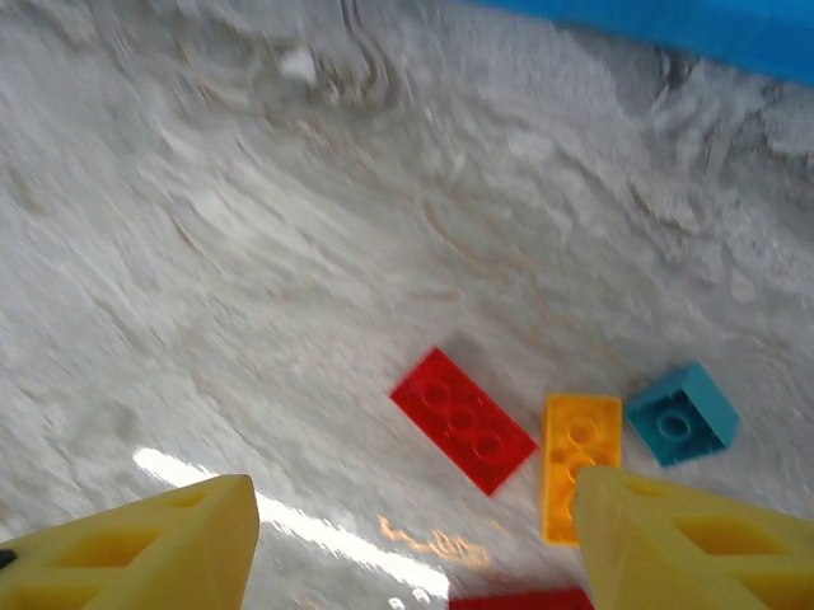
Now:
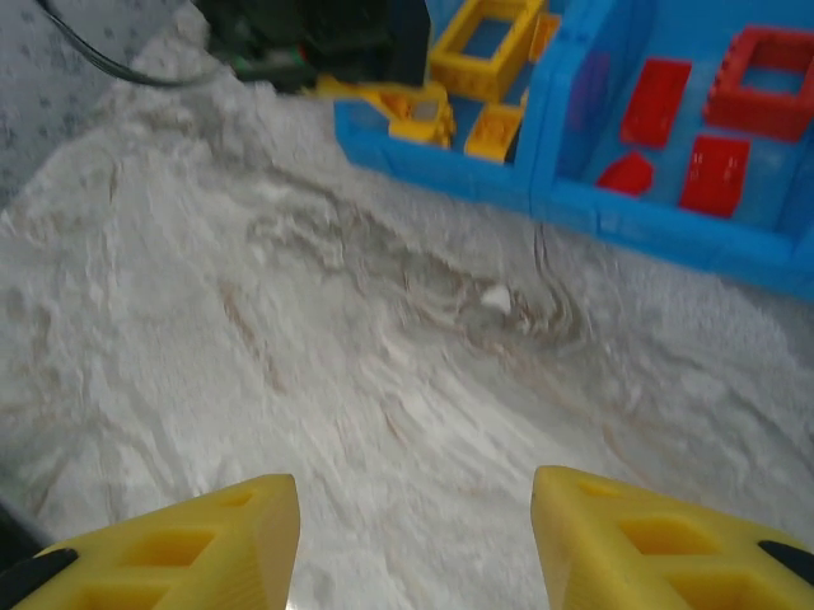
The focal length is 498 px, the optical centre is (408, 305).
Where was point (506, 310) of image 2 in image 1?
[310, 79]
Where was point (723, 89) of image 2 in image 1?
out of view
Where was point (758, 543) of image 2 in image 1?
on the gripper
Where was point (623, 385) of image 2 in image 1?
[446, 155]
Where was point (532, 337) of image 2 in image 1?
[342, 109]
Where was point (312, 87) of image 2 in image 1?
out of view
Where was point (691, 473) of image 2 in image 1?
[515, 241]
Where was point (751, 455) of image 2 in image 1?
[574, 214]
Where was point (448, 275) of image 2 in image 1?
[235, 40]
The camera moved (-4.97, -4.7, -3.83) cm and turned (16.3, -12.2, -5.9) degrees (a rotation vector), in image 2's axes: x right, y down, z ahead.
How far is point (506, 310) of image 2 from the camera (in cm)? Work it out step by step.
Match in image 1: (310, 79)
Lens distortion: small
With the camera's turn undone = (310, 79) rotated by (-16.3, 12.2, 5.9) degrees = (436, 234)
Disparity in y = 234 - 310 = -76 px
Pixels from centre = 234 - 305 = -71 px
Depth = (focal length * move down - pixels from centre * move ahead) / disparity = (498 * (-4.7) - (-71) * (-3.83)) / (-76) = (-2340.6 - 271.93) / (-76) = -2612.53 / (-76) = 34.4 cm
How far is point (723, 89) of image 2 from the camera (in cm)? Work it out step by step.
Match in image 1: out of view, so can't triangulate
Depth by eye ≈ 32.5 cm
